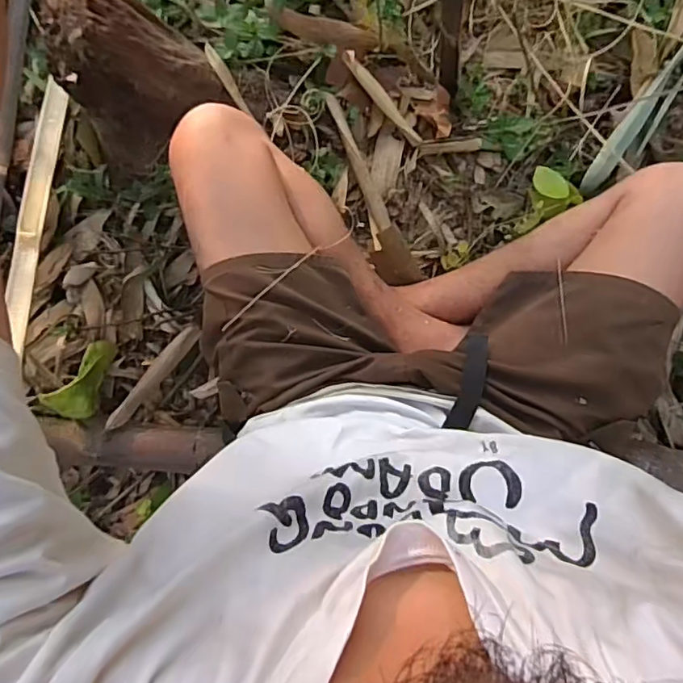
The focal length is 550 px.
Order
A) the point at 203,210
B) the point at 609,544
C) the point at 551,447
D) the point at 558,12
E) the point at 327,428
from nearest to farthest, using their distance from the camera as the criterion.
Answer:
1. the point at 609,544
2. the point at 551,447
3. the point at 327,428
4. the point at 203,210
5. the point at 558,12

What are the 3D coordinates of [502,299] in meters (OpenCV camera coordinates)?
(0.197, -0.051, 0.678)

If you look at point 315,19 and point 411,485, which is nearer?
point 411,485

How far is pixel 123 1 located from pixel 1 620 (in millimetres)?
670

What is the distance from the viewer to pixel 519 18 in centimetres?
79.0

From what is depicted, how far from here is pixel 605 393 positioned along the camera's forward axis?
0.570m

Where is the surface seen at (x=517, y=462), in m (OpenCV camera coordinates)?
(0.131, 0.090, 0.412)

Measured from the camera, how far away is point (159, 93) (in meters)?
0.702

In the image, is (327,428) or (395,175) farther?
(395,175)

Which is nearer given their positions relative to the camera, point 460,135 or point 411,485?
point 411,485

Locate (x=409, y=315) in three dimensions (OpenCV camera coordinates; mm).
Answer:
(87, -33, 706)

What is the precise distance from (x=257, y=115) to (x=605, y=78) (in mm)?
482

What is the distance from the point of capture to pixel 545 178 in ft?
2.412

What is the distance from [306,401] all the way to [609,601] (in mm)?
386

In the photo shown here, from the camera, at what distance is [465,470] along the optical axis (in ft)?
1.387

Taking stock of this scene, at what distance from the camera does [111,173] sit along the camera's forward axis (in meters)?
0.822

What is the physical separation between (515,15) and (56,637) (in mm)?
893

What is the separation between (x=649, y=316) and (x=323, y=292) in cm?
34.7

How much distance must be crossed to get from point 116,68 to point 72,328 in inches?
14.93

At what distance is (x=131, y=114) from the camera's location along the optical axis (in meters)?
0.710

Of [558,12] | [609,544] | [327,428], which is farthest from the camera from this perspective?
[558,12]

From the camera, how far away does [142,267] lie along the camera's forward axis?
2.672 feet

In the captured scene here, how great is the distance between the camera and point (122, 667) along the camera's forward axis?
0.202 meters
